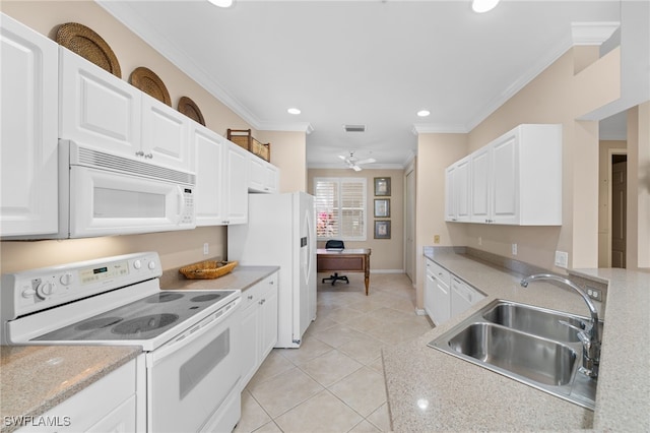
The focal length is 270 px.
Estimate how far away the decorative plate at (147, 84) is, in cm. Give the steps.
Edges: (129, 77), (171, 101)
True span ~ 35.9 cm
Span in the image = sqrt((171 - 129)**2 + (101 - 77)**2) = 48 px
Depth = focal length * true span / span in the image = 270 * 35.9 / 48 = 201.9 cm
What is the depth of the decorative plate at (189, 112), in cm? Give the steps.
Edges: (177, 106), (205, 123)
True span ~ 30.1 cm
Span in the image = sqrt((205 - 177)**2 + (123 - 106)**2) = 33 px
Depth = focal length * true span / span in the image = 270 * 30.1 / 33 = 246.3 cm
